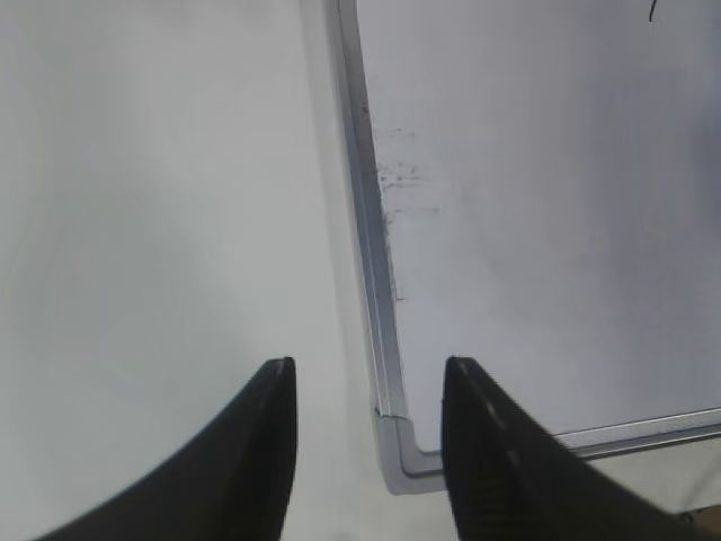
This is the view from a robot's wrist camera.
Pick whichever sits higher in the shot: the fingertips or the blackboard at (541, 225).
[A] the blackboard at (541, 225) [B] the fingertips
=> [A]
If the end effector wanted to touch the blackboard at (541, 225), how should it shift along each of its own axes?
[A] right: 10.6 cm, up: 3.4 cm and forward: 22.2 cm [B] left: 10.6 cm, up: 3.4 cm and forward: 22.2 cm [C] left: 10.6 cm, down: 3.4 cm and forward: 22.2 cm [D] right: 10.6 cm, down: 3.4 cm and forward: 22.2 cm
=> [D]
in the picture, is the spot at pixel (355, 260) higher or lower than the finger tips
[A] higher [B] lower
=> [A]
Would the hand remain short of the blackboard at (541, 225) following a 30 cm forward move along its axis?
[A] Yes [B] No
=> [B]
